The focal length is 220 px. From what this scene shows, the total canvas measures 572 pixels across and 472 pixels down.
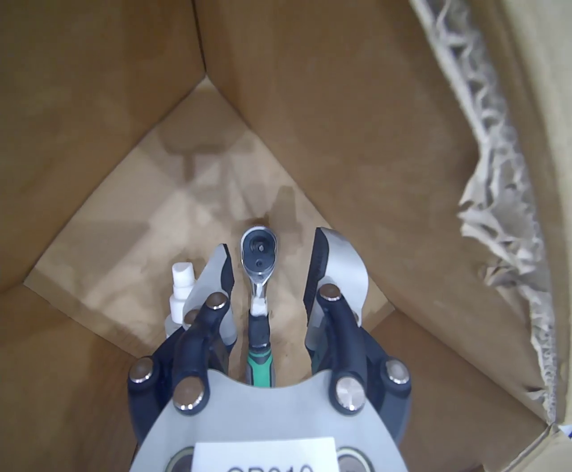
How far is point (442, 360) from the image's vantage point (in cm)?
18.5

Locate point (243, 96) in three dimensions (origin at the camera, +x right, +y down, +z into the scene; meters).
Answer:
(-0.023, -0.087, 0.133)

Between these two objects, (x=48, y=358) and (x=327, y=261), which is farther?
(x=48, y=358)

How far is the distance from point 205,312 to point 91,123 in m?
0.107

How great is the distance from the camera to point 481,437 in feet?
0.440

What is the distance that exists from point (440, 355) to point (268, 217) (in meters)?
0.198

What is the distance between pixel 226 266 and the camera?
0.355ft

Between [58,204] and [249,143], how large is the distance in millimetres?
134

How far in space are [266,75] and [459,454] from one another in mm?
268

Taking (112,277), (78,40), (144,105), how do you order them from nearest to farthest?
(78,40) → (144,105) → (112,277)

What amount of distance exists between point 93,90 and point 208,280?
0.310ft

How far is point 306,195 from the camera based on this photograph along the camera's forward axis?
0.188 metres

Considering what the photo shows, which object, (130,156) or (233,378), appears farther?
(233,378)

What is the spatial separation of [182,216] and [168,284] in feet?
0.200

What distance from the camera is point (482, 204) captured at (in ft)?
0.173

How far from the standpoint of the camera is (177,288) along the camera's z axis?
0.161 metres

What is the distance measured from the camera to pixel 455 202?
6.2cm

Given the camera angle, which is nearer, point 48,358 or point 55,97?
point 55,97

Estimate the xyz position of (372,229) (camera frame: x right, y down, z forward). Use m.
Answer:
(0.055, -0.003, 0.129)

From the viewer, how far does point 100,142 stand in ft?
0.390

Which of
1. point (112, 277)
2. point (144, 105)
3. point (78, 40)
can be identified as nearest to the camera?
point (78, 40)

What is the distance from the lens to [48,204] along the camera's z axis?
0.122 meters

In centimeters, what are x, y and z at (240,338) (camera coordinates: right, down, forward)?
(-4.0, 10.4, 21.8)
